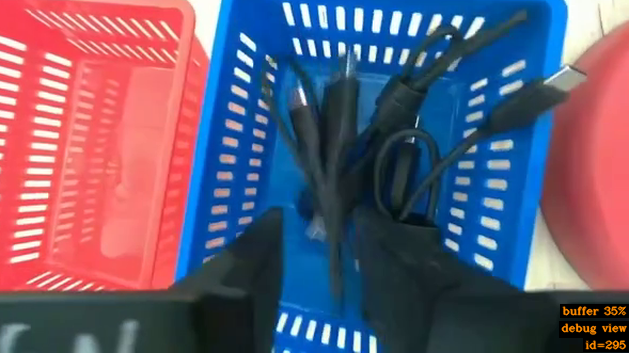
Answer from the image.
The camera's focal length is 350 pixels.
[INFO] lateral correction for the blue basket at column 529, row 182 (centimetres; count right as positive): 6.4
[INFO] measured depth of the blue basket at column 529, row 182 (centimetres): 10.6
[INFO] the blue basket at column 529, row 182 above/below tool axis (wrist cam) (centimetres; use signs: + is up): 1.4
